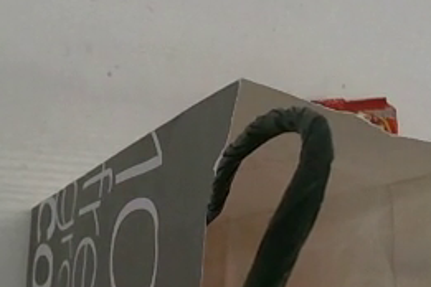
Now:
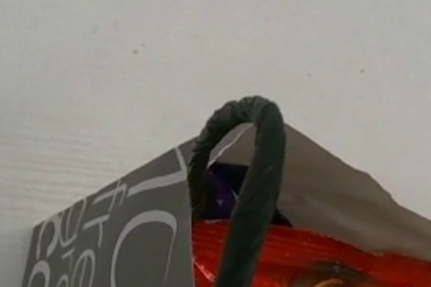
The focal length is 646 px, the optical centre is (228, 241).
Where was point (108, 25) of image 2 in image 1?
[80, 47]
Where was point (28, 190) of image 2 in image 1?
[1, 221]
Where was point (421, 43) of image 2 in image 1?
[403, 55]
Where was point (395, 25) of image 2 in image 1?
[376, 37]
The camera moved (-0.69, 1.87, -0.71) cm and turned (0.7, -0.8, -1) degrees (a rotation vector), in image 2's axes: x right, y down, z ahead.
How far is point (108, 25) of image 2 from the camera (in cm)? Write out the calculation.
Same point in image 1: (80, 47)
Lens distortion: small
Corrected for the turn = (80, 47) rotated by (-0.7, 0.8, 1) degrees = (93, 54)
Disparity in y = 54 - 25 = 29 px
Pixels from centre = 54 - 241 = -187 px
Depth = (focal length * move down - pixels from centre * move ahead) / disparity = (646 * 1.87 - (-187) * (-0.71)) / 29 = (1208.02 - 132.77) / 29 = 1075.25 / 29 = 37.1 cm
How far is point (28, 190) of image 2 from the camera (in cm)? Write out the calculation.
Same point in image 1: (1, 221)
Lens distortion: small
Corrected for the turn = (1, 221) rotated by (-0.7, 0.8, 1) degrees = (11, 225)
Disparity in y = 225 - 190 = 35 px
Pixels from centre = 225 - 241 = -16 px
Depth = (focal length * move down - pixels from centre * move ahead) / disparity = (646 * 1.87 - (-16) * (-0.71)) / 35 = (1208.02 - 11.36) / 35 = 1196.66 / 35 = 34.2 cm
